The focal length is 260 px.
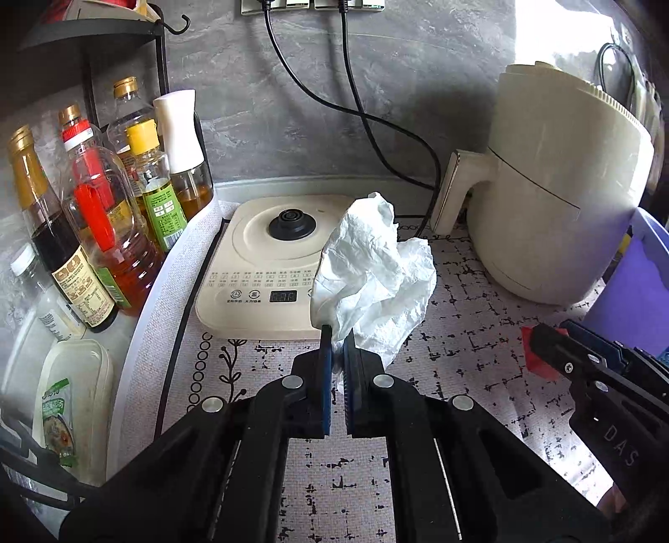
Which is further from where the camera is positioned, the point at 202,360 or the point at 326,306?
the point at 202,360

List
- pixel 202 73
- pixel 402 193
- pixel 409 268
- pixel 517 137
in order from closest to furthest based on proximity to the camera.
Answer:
pixel 409 268 < pixel 517 137 < pixel 202 73 < pixel 402 193

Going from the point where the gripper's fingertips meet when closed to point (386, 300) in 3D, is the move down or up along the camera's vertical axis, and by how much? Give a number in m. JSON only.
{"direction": "up", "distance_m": 0.019}

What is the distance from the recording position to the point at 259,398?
0.226 ft

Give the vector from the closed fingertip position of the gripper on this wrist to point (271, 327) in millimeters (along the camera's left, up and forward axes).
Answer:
(49, -13, 67)

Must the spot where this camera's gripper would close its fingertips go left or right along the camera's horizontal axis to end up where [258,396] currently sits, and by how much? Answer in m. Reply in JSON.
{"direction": "left", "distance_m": 0.023}

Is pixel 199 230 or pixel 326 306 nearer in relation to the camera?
pixel 326 306

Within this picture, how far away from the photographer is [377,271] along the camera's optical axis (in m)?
0.12

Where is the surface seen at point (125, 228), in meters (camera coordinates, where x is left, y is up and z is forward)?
(0.203, 0.038, 0.188)

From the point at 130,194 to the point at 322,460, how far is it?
287 mm

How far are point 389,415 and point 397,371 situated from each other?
0.472 ft

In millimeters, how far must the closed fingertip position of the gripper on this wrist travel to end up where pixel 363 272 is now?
36

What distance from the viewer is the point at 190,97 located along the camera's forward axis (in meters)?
0.21

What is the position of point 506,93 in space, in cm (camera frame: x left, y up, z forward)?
(-19.1, 19.4, 18.7)

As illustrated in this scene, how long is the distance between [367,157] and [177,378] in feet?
1.16

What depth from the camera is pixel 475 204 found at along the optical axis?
0.30 meters

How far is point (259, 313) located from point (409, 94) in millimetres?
325

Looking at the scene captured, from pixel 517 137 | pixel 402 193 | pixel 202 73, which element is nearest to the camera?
pixel 517 137

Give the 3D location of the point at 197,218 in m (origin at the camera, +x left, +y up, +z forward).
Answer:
(0.176, 0.064, 0.294)

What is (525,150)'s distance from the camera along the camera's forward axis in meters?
0.18

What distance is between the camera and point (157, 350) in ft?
0.63

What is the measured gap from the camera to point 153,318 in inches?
7.87

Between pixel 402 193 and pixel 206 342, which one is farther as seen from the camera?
pixel 402 193

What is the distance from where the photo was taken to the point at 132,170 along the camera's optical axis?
7.95 inches

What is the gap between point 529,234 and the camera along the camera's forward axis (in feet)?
0.67

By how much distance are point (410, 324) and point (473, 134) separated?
34.6 centimetres

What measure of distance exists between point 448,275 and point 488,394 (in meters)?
0.15
